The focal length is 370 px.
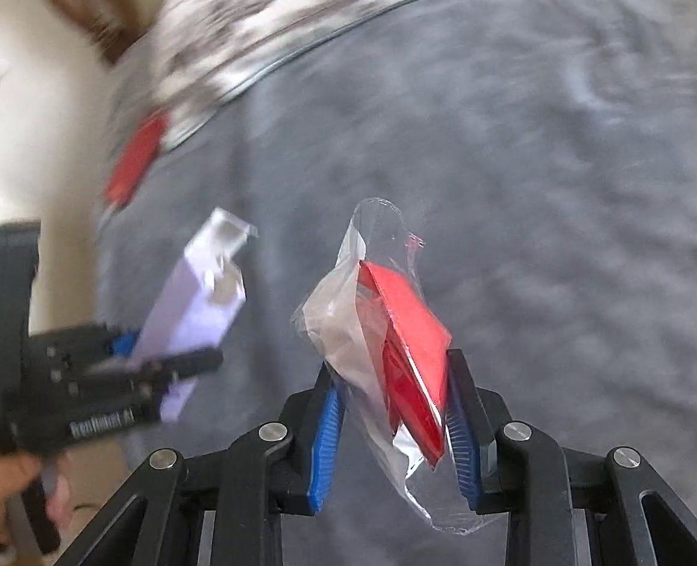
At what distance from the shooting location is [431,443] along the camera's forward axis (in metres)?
0.090

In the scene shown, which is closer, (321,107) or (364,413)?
(364,413)

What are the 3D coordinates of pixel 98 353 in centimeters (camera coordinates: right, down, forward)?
(-18.1, 5.2, 21.9)

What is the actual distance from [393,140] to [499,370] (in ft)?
0.669

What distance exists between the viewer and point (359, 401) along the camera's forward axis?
104mm

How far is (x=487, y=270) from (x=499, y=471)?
0.204 m

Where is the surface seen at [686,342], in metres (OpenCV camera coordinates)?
(0.248, 0.050, 0.187)

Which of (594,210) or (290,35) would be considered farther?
(290,35)

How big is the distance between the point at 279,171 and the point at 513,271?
0.716ft

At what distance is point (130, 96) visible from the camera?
47.0 centimetres

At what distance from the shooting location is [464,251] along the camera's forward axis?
259 millimetres

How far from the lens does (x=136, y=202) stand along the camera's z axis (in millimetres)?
389

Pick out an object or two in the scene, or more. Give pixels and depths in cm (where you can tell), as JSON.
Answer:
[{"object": "crinkled clear plastic wrapper", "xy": [349, 334]}, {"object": "flat red packet", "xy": [415, 334], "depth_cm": 10.2}]

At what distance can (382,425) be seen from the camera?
104 millimetres

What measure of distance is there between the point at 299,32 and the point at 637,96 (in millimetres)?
351

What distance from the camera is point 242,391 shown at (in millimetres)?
287

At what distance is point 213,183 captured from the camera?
34.7 centimetres

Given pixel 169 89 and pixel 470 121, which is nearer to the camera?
pixel 470 121
